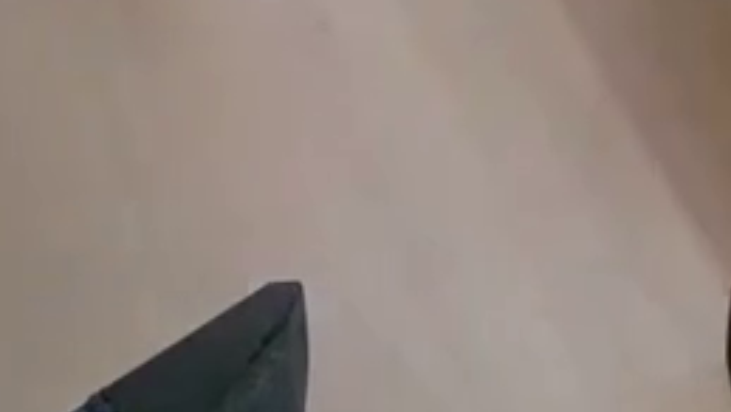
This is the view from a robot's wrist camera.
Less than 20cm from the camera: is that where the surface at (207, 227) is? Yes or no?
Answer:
no
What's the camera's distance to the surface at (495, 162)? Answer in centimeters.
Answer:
roughly 26.4cm
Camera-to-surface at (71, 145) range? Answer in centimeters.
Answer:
roughly 26.0cm
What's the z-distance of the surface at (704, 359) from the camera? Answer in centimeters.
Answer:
roughly 24.4cm
